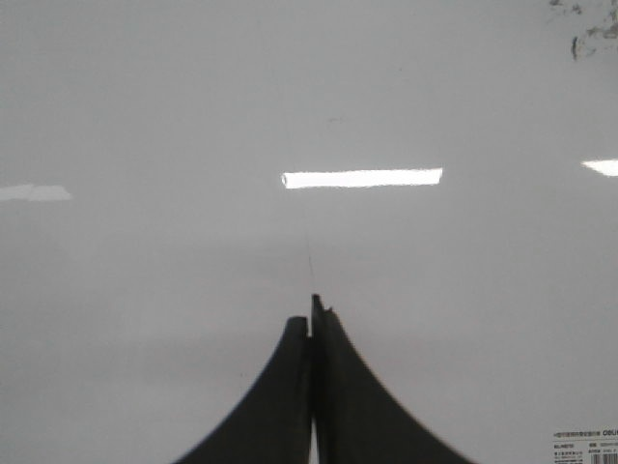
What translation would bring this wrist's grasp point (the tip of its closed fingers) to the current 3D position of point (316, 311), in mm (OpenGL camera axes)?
(3, -26, -185)

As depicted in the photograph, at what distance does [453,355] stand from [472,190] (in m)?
0.104

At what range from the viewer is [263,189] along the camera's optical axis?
0.314 m

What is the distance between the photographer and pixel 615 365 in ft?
0.960

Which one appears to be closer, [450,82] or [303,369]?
[303,369]

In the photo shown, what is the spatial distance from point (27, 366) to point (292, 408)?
306mm

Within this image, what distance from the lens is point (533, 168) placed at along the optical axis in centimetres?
30.7

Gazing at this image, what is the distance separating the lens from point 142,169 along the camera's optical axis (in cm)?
31.9

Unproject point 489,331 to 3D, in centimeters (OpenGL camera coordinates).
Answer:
(11.4, -6.9, -29.8)

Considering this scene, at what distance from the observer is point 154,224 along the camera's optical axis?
1.036 feet

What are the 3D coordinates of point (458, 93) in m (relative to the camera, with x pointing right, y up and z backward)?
(0.099, 0.083, -0.313)

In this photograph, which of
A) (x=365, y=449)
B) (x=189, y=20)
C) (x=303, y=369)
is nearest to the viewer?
(x=365, y=449)

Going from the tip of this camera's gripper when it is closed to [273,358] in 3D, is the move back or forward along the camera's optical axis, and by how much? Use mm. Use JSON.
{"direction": "back", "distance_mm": 25}

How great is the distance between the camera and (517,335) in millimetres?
297

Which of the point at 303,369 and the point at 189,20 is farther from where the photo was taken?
the point at 189,20

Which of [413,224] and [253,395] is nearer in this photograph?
[253,395]

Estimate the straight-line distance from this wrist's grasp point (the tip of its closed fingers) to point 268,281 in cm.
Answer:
19.3

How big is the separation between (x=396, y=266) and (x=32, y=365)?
9.67 inches

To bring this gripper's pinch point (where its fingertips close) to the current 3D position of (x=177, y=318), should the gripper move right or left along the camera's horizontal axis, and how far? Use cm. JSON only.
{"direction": "left", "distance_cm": 8.6}

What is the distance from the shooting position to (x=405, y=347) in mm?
299

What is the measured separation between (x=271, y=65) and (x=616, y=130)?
22.7cm

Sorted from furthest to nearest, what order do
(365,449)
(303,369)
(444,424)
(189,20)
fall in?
(189,20) → (444,424) → (303,369) → (365,449)

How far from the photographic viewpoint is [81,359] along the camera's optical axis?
1.019 ft

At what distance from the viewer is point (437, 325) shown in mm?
300

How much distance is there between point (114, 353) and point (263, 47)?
22.2cm

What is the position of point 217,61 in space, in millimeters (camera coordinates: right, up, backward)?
(-59, 106, -319)

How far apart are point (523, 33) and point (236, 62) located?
0.621ft
